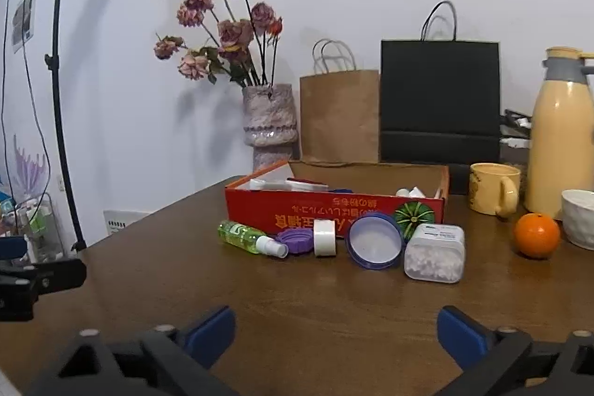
**What is the distance between the camera and the white cap @ (x=267, y=245)?**
The picture puts the white cap @ (x=267, y=245) at a depth of 17.2 inches.

**How wide should I open the fingers to get around the vase @ (x=270, y=121)?**
The breadth of the vase @ (x=270, y=121) is about 5.0 inches.

**Determine whether the vase @ (x=270, y=121) or the white bowl is closer to the camera.**
Between the vase @ (x=270, y=121) and the white bowl, the one closer to the camera is the white bowl.

